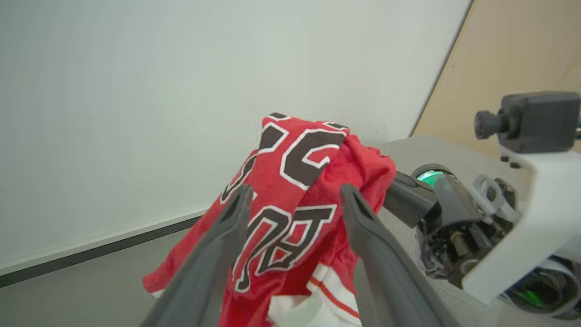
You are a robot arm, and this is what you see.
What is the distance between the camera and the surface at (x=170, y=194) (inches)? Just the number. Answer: 26.3
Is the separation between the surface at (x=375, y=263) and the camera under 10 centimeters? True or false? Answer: true
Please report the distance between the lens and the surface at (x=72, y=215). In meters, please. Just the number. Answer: 0.518
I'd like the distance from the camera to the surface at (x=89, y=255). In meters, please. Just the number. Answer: 0.580
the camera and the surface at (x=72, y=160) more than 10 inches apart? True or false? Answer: true
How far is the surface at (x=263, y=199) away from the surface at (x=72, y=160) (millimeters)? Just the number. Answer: 580
